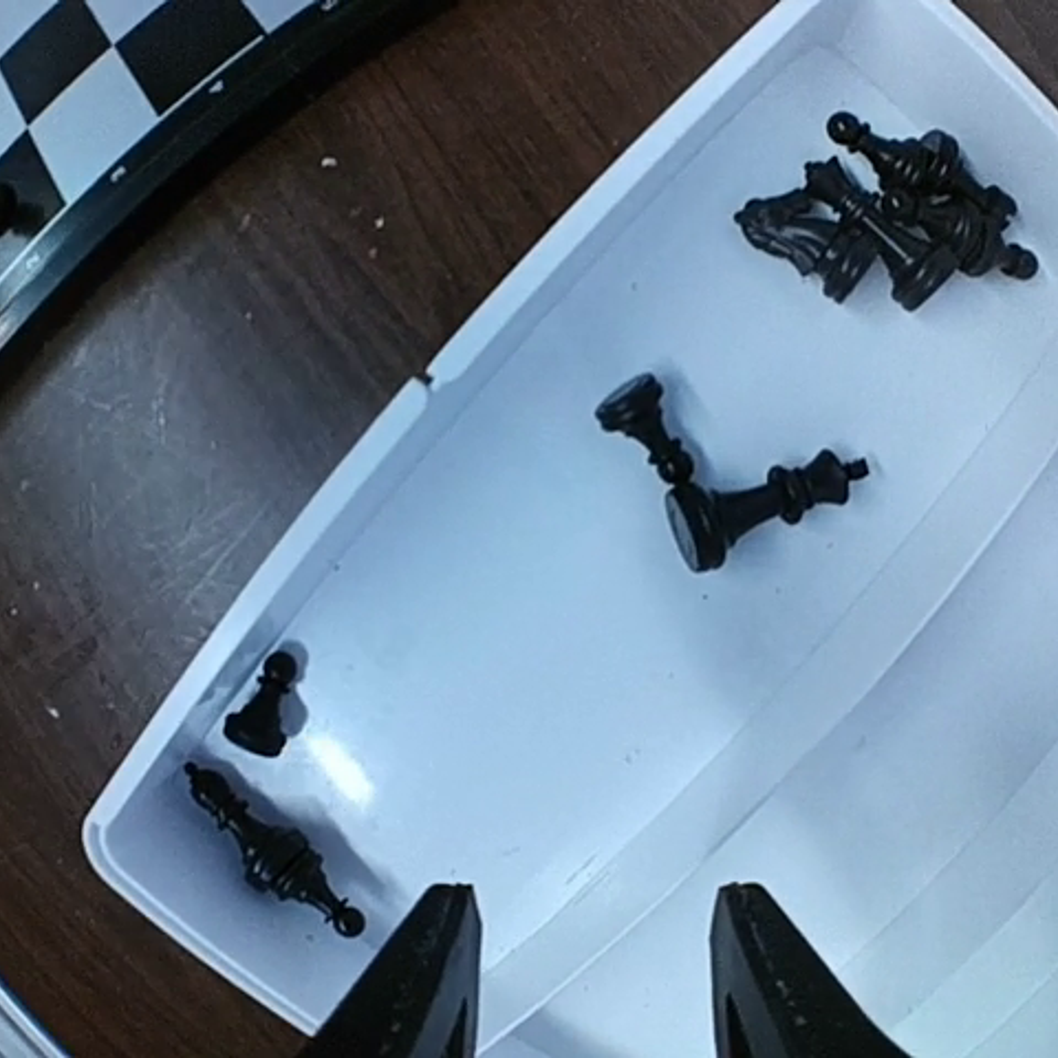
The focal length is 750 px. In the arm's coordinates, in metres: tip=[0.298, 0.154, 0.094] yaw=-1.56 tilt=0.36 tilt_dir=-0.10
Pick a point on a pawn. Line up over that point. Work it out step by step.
Pawn: at (256, 728)
Going straight down, the gripper lands at: (581, 737)
Gap right in the image ≈ -0.076 m
Gap up in the image ≈ 0.005 m
Image right, in the arm's axes = (cos(yaw), sin(yaw)) = (cos(-1.56), sin(-1.56)) = (0.011, -1.000)
Image up, in the arm's axes = (-sin(yaw), cos(yaw)) = (1.000, 0.011)
Move = gap right × image right + gap up × image up = -0.076 × (0.011, -1.000) + 0.005 × (1.000, 0.011) = (0.004, 0.076) m
Target = tip + move = (0.298, 0.154) + (0.004, 0.076) = (0.302, 0.230) m
Distance to move = √(0.004² + 0.076²) = 0.076 m
Lined up before moving (within 0.02 m)? 0.076 ≥ 0.02, so no
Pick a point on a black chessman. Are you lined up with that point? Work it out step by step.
Black chessman: at (281, 860)
Going straight down, the gripper lands at: (581, 737)
Gap right in the image ≈ -0.073 m
Gap up in the image ≈ -0.029 m
Image right, in the arm's axes = (cos(yaw), sin(yaw)) = (cos(-1.56), sin(-1.56)) = (0.011, -1.000)
Image up, in the arm's axes = (-sin(yaw), cos(yaw)) = (1.000, 0.011)
Move = gap right × image right + gap up × image up = -0.073 × (0.011, -1.000) + (-0.029) × (1.000, 0.011) = (-0.030, 0.073) m
Target = tip + move = (0.298, 0.154) + (-0.030, 0.073) = (0.268, 0.227) m
Distance to move = √((-0.030)² + 0.073²) = 0.079 m
Lined up (within 0.02 m)? 0.079 ≥ 0.02, so no
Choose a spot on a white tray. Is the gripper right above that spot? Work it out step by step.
White tray: at (957, 710)
Going straight down, the gripper lands at: (581, 737)
Gap right in the image ≈ 0.097 m
Gap up in the image ≈ 0.000 m
Image right, in the arm's axes = (cos(yaw), sin(yaw)) = (cos(-1.56), sin(-1.56)) = (0.011, -1.000)
Image up, in the arm's axes = (-sin(yaw), cos(yaw)) = (1.000, 0.011)
Move = gap right × image right + gap up × image up = 0.097 × (0.011, -1.000) + 0.000 × (1.000, 0.011) = (0.001, -0.097) m
Target = tip + move = (0.298, 0.154) + (0.001, -0.097) = (0.299, 0.057) m
Distance to move = √(0.001² + (-0.097)²) = 0.097 m
Lined up (within 0.02 m)? 0.097 ≥ 0.02, so no
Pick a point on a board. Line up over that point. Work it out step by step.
Board: at (71, 100)
Going straight down, the gripper lands at: (581, 737)
Gap right in the image ≈ -0.128 m
Gap up in the image ≈ 0.162 m
Image right, in the arm's axes = (cos(yaw), sin(yaw)) = (cos(-1.56), sin(-1.56)) = (0.011, -1.000)
Image up, in the arm's axes = (-sin(yaw), cos(yaw)) = (1.000, 0.011)
Move = gap right × image right + gap up × image up = -0.128 × (0.011, -1.000) + 0.162 × (1.000, 0.011) = (0.161, 0.130) m
Target = tip + move = (0.298, 0.154) + (0.161, 0.130) = (0.459, 0.284) m
Distance to move = √(0.161² + 0.130²) = 0.207 m
Lined up before moving (within 0.02 m)? 0.207 ≥ 0.02, so no
